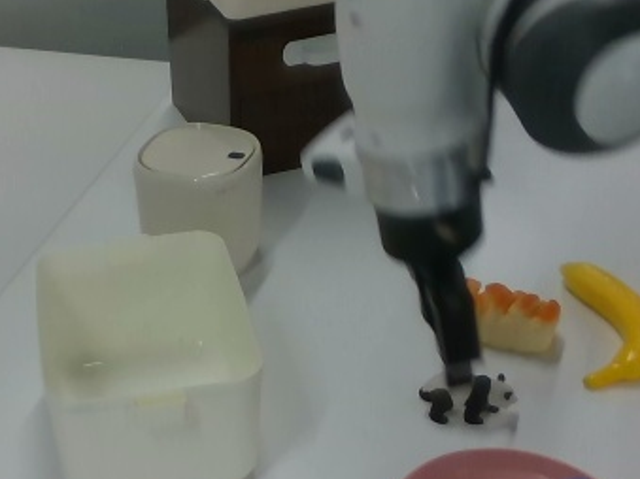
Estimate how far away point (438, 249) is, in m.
0.80
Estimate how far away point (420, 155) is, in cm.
74.9
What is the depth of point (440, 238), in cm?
79.6
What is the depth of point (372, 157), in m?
0.76
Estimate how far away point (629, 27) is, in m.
0.63
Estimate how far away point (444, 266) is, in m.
0.81
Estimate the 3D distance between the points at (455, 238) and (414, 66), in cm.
14.5
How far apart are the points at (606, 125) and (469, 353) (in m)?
0.23
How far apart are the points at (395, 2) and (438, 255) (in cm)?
19.6
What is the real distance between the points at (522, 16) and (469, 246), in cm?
18.3
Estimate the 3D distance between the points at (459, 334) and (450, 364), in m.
0.02
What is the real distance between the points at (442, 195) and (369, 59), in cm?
11.2
